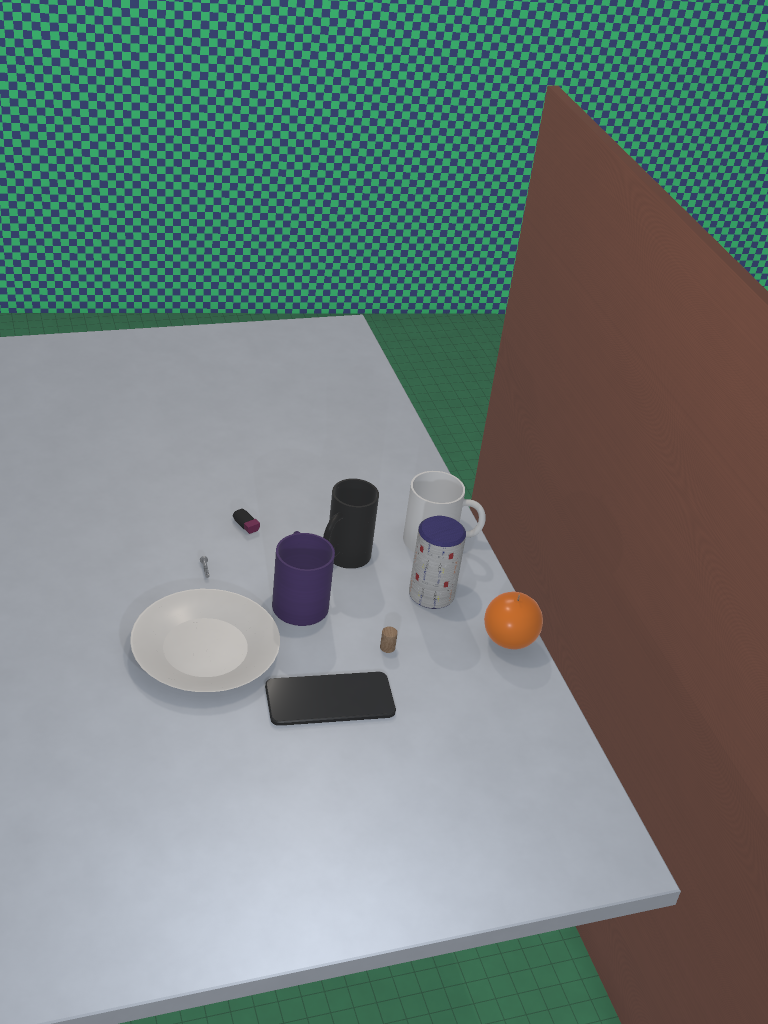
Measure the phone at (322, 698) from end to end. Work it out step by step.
Real size ≈ 15.9 cm
Edge pixels: (268, 702), (391, 693)
Size in the image = √((391 − 268)² + (702 − 693)²) = 123 px
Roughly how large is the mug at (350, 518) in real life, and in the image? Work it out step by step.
Real size ≈ 12.8 cm
Edge pixels: (344, 567), (355, 479)
Size in the image = √((355 − 344)² + (567 − 479)²) = 89 px
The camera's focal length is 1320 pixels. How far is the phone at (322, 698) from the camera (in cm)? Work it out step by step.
Distance = focal length × real size ÷ size in the image = 1320 × 15.9 ÷ 123 = 170.6 cm
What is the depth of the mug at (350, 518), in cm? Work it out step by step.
Distance = focal length × real size ÷ size in the image = 1320 × 12.8 ÷ 89 = 189.8 cm
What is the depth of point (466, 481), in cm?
369.7
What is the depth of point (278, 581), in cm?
178.4
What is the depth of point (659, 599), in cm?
212.8
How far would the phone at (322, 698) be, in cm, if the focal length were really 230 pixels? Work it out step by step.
Distance = focal length × real size ÷ size in the image = 230 × 15.9 ÷ 123 = 29.7 cm
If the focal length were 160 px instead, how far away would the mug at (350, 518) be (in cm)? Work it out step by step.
Distance = focal length × real size ÷ size in the image = 160 × 12.8 ÷ 89 = 23.0 cm
